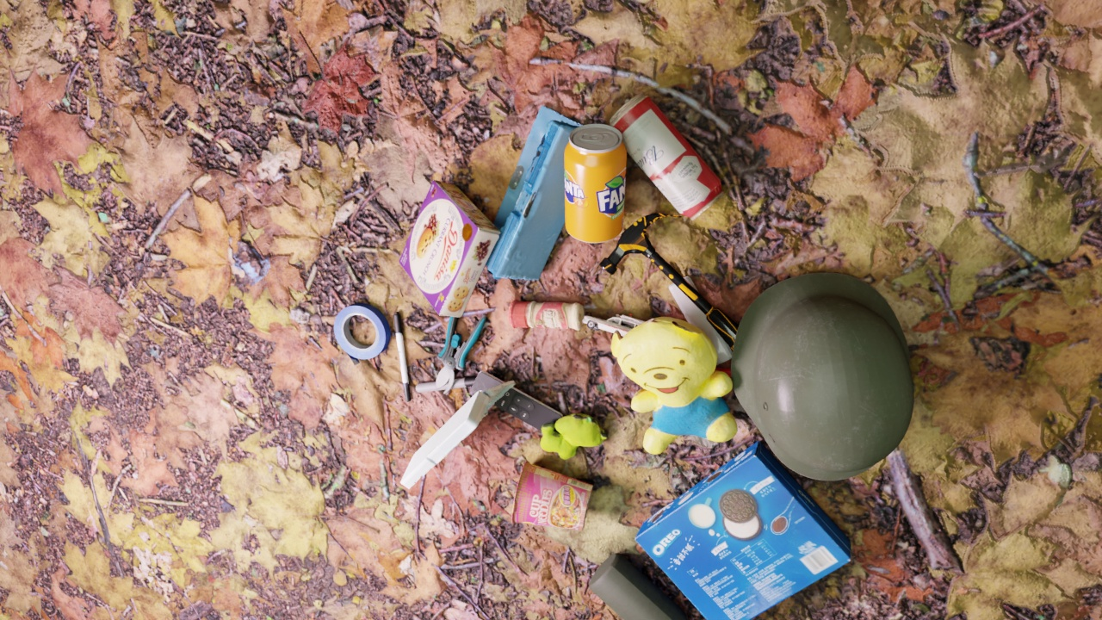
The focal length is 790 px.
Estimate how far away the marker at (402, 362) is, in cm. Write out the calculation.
Opposite edges: (395, 313), (408, 401)
Real span across the view ≈ 14.3 cm
Span in pixels = √((408 - 395)² + (401 - 313)²) = 89 px
Distance = focal length · real span / span in pixels = 790 · 14.3 / 89 = 126.9 cm
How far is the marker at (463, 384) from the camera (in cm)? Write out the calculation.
Opposite edges: (419, 393), (499, 379)
Real span across the view ≈ 12.8 cm
Span in pixels = √((499 - 419)² + (393 - 379)²) = 81 px
Distance = focal length · real span / span in pixels = 790 · 12.8 / 81 = 124.8 cm
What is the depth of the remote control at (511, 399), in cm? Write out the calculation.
Opposite edges: (474, 380), (553, 423)
Real span across the view ≈ 13.8 cm
Span in pixels = √((553 - 474)² + (423 - 380)²) = 90 px
Distance = focal length · real span / span in pixels = 790 · 13.8 / 90 = 121.1 cm
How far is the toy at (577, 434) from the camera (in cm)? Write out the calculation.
Opposite edges: (541, 448), (598, 423)
Real span across the view ≈ 9.2 cm
Span in pixels = √((598 - 541)² + (448 - 423)²) = 62 px
Distance = focal length · real span / span in pixels = 790 · 9.2 / 62 = 117.2 cm
